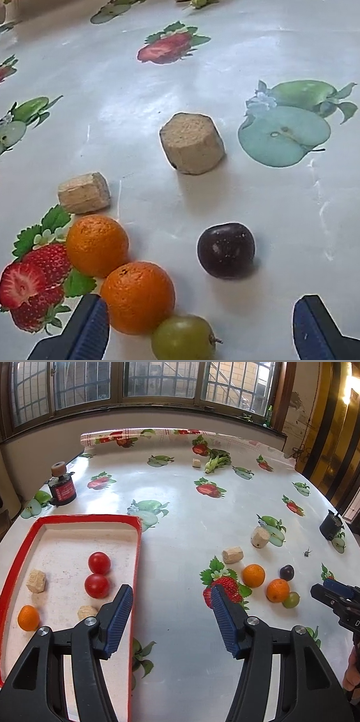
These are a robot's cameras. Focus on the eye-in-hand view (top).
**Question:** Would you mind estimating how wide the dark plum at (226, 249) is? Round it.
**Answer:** 3 cm.

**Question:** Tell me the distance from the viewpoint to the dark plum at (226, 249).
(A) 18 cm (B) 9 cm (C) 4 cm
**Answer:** (A)

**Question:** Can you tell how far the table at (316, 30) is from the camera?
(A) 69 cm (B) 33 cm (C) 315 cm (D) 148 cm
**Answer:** (B)

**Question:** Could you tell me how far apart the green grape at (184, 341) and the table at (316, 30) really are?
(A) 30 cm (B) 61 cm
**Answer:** (A)

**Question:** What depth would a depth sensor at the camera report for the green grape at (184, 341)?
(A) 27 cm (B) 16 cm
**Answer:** (B)

